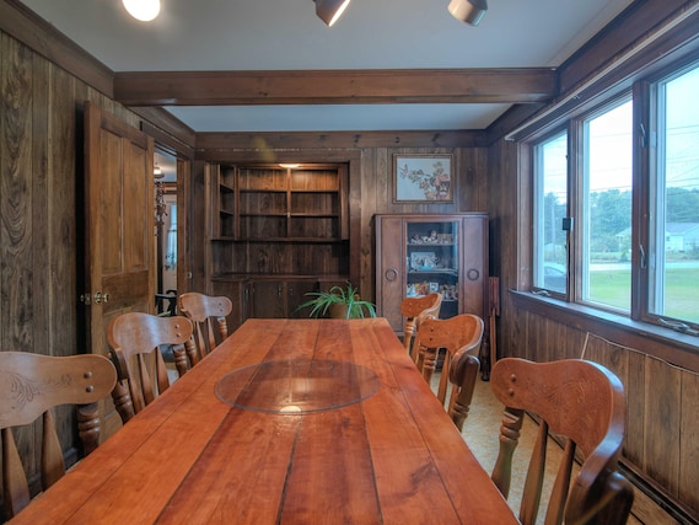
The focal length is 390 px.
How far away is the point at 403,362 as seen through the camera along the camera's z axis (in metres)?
1.46

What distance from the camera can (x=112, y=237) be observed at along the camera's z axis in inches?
97.6

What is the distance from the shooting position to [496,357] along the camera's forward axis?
3581 mm

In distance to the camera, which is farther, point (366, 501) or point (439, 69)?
point (439, 69)

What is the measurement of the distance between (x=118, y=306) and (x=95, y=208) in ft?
2.15

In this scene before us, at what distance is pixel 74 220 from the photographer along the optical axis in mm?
2346

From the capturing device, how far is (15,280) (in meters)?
1.95

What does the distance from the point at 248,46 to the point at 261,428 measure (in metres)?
2.21

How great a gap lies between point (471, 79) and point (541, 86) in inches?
18.3

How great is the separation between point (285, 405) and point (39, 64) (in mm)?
2303

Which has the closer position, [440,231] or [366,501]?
[366,501]

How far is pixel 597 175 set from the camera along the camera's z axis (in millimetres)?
2451

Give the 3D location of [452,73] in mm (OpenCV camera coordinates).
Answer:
(694, -1271, 2621)

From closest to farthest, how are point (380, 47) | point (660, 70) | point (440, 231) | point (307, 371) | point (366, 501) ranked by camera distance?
point (366, 501)
point (307, 371)
point (660, 70)
point (380, 47)
point (440, 231)

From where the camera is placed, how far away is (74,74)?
7.63ft

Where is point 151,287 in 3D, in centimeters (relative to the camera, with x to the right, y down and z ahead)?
(-147, 18, 292)

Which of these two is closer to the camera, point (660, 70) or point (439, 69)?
point (660, 70)

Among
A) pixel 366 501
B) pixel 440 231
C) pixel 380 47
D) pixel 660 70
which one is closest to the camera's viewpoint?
pixel 366 501

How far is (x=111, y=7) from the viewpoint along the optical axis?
1.95 metres

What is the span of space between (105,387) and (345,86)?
2.30 meters

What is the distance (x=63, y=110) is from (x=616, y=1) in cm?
298

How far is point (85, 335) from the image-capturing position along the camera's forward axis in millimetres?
2373

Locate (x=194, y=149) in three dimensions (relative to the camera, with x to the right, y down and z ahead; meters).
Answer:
(-1.61, -1.18, 4.08)
